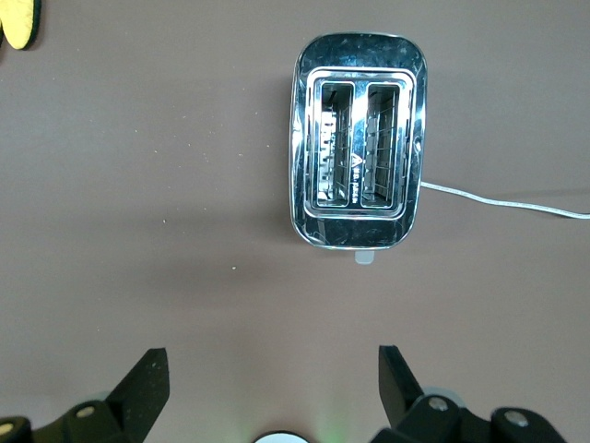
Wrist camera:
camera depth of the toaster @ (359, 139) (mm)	408
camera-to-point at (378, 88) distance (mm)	407
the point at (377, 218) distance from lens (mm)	424
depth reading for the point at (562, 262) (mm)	612
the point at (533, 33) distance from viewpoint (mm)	547
